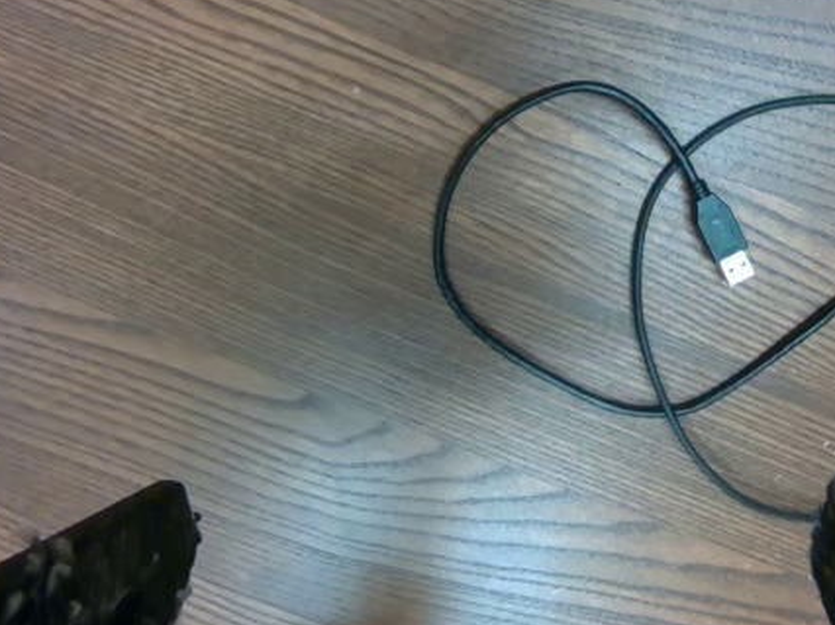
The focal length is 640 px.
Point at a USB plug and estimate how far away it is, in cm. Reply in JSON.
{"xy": [714, 216], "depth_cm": 27.3}
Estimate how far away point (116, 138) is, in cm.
27.8
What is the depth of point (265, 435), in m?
0.31
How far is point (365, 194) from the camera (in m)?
0.28
